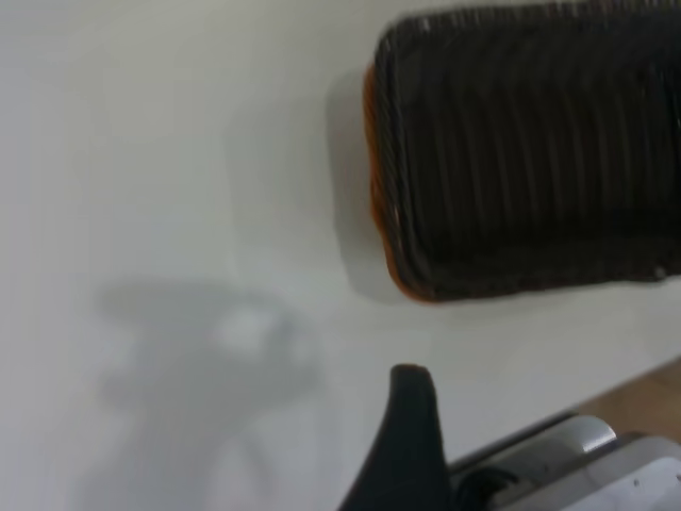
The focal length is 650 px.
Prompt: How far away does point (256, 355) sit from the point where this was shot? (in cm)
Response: Point (256, 355) sits about 54.6 cm away.

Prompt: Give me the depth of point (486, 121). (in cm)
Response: About 53.0 cm from the camera.

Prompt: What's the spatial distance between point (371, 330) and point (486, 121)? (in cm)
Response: roughly 20.0 cm

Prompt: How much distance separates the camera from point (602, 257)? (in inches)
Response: About 19.0 in from the camera.

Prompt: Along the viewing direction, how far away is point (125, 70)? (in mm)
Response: Close to 541 mm.

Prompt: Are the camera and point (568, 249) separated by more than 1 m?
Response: Nope.

